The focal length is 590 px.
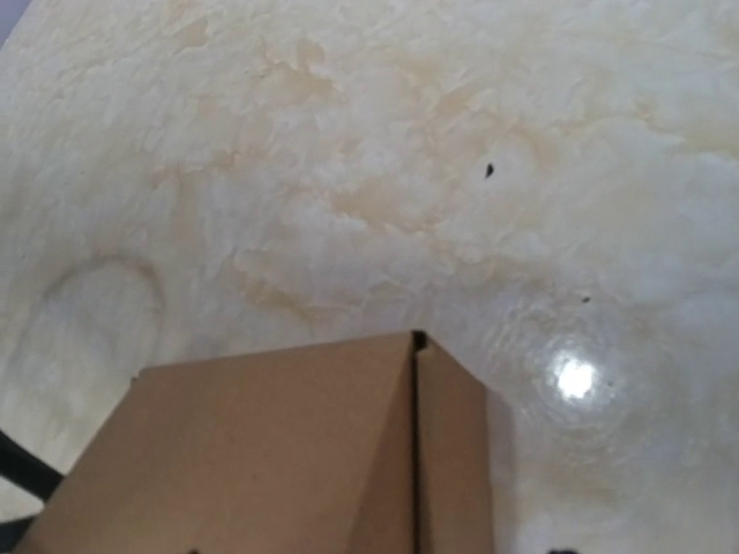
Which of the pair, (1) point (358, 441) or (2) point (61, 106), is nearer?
(1) point (358, 441)

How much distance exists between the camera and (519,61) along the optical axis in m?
0.241

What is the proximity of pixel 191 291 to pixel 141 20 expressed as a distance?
0.811 feet

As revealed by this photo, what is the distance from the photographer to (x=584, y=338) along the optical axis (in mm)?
193

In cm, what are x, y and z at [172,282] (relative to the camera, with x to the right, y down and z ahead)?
(-9.8, 0.2, 29.5)

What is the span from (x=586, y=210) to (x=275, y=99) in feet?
0.574

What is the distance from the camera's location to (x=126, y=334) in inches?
11.81

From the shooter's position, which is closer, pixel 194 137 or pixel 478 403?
pixel 478 403

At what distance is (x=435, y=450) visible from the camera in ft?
0.479

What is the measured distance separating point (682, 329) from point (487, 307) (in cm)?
6.9

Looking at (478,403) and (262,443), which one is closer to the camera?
(262,443)

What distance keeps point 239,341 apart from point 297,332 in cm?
3.1

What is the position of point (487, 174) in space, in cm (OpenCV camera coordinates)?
(5.0, -4.1, 23.1)

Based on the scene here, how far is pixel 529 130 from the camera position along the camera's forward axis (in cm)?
22.9

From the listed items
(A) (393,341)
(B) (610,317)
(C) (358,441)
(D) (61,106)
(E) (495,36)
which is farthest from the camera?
(D) (61,106)

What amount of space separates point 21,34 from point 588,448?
628mm

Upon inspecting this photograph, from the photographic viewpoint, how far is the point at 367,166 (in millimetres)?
260

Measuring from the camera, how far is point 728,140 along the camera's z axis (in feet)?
0.622

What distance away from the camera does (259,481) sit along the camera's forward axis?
13.1cm

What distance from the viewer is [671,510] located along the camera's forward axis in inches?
6.42

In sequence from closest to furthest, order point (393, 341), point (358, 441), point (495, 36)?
point (358, 441) → point (393, 341) → point (495, 36)

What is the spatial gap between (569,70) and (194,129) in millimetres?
208

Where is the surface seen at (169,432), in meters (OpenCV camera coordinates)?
(-0.056, 0.044, 0.161)
